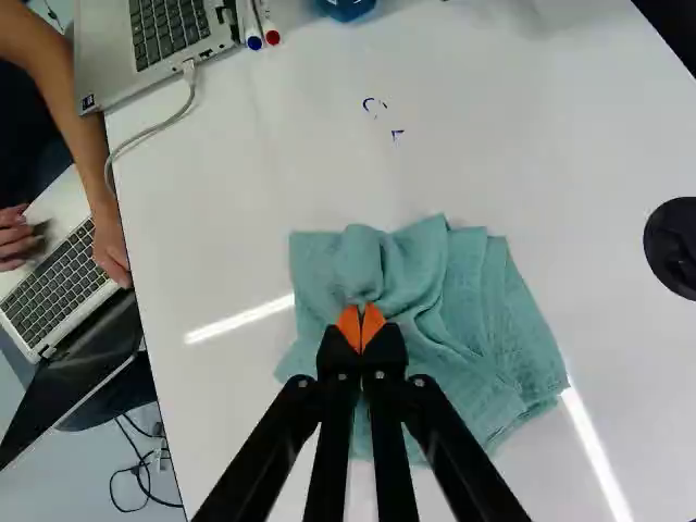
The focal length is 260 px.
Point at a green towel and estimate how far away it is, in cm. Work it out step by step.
Location: (450, 285)
Opposite edges: (292, 274), (563, 365)
Apparent size = √((563 − 292)² + (365 − 274)²) = 286 px
Actual size ≈ 22.3 cm
Depth = focal length × actual size / apparent size = 260 × 22.3 / 286 = 20.3 cm
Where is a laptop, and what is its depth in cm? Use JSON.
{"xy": [134, 44], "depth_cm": 31.0}
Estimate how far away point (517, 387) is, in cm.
18.8
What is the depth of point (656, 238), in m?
0.208
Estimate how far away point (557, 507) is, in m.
0.188
